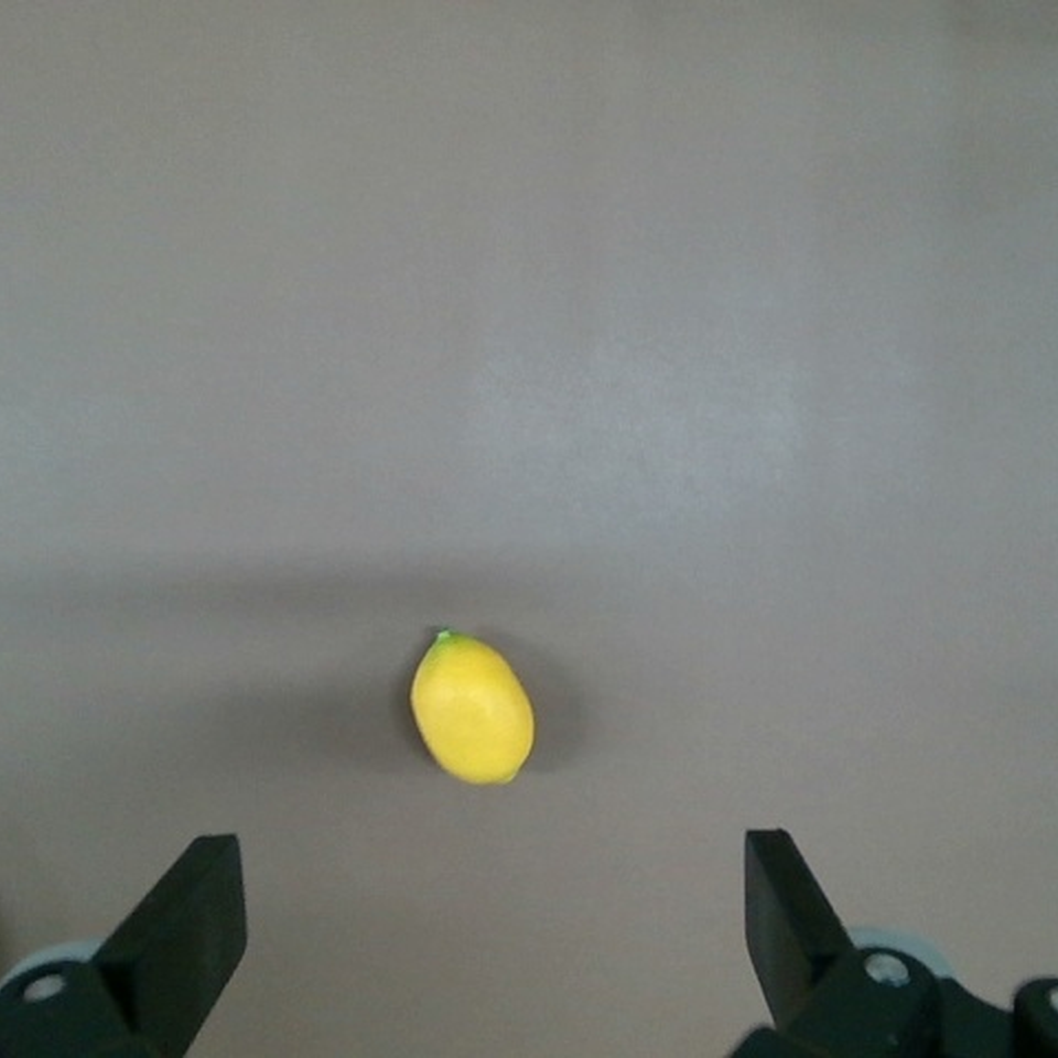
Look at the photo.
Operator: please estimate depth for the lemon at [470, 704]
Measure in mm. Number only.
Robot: 468
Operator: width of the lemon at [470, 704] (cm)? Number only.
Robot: 7.4
